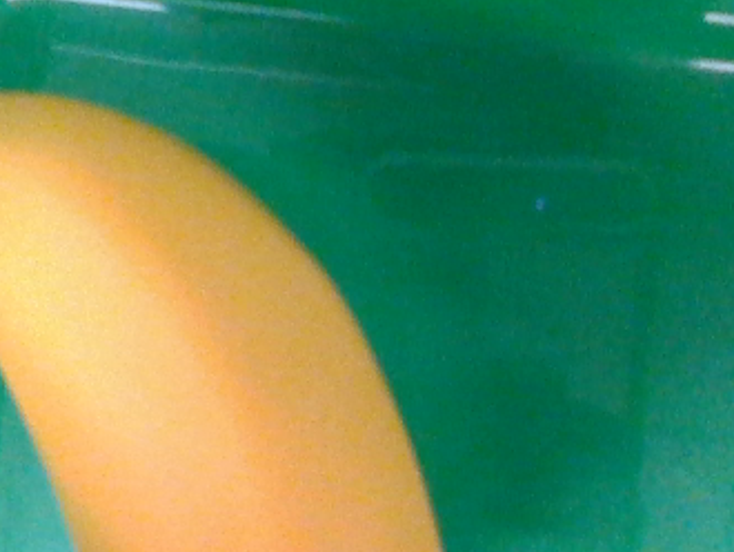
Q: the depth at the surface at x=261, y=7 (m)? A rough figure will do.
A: Approx. 0.20 m.
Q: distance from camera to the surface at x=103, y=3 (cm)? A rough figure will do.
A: Approx. 20 cm.
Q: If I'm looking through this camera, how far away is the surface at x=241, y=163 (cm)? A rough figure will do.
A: Approx. 20 cm.
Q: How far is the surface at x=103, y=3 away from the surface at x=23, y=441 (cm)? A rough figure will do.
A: Approx. 7 cm.
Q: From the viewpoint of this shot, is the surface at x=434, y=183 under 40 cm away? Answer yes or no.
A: Yes.
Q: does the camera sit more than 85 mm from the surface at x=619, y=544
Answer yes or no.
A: Yes.
